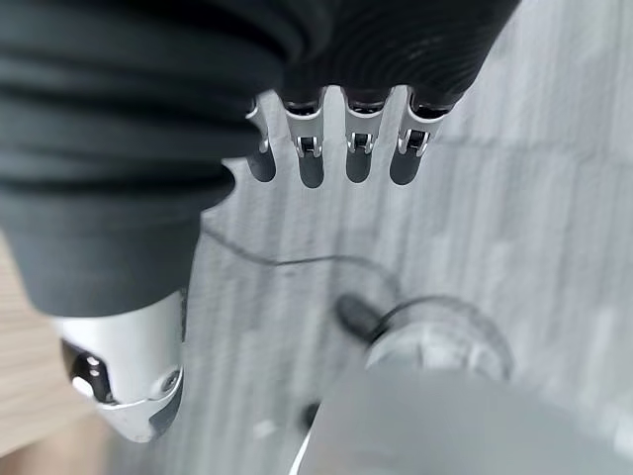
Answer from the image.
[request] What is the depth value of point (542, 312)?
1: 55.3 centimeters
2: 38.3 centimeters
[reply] 1
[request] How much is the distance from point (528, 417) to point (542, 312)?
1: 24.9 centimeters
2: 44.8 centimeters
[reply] 2
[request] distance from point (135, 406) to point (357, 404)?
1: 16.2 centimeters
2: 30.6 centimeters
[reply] 1
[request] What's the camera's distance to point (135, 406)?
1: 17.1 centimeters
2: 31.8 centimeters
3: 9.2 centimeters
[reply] 3
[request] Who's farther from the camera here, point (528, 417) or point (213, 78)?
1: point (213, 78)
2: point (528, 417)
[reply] 2
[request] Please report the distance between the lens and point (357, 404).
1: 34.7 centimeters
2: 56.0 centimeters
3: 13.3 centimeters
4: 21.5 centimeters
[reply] 4
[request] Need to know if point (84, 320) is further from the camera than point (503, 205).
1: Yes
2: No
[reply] 2
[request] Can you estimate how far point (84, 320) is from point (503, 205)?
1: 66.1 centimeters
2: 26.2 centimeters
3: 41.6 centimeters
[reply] 1
